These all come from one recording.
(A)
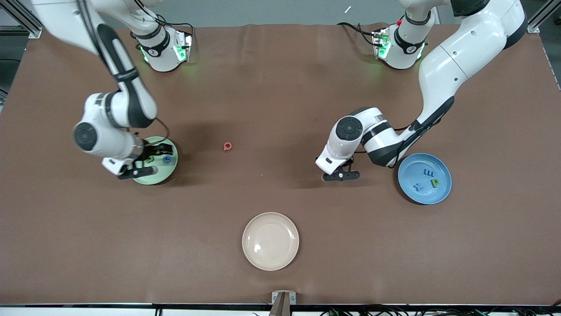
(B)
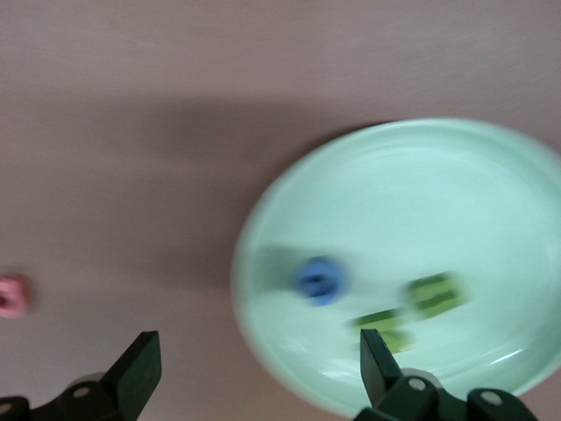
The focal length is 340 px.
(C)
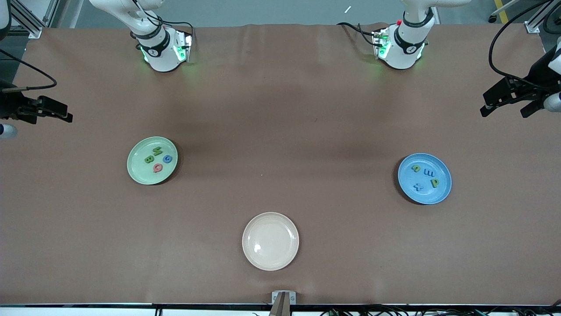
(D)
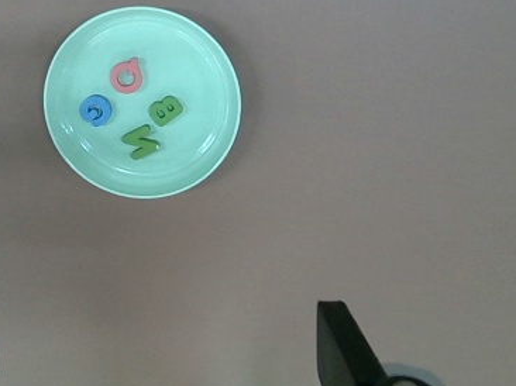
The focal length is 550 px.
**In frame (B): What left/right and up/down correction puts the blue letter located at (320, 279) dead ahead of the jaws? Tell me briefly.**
Adjust 36 mm right and 10 mm up.

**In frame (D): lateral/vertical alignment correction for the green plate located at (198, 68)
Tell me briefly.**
Shift 21 mm right and 60 mm up.

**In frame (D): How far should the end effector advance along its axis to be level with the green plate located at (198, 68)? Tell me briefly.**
Estimated 403 mm.

